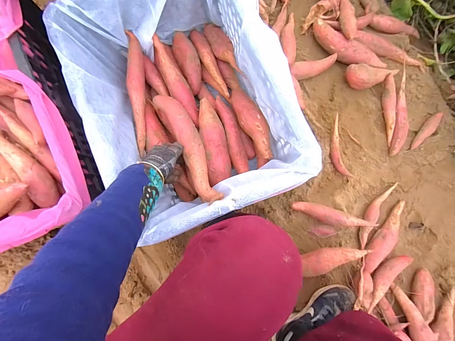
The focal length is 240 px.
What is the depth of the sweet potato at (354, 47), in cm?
68.8
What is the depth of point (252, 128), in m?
0.578
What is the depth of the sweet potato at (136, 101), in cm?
57.9
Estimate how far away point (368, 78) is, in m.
0.668
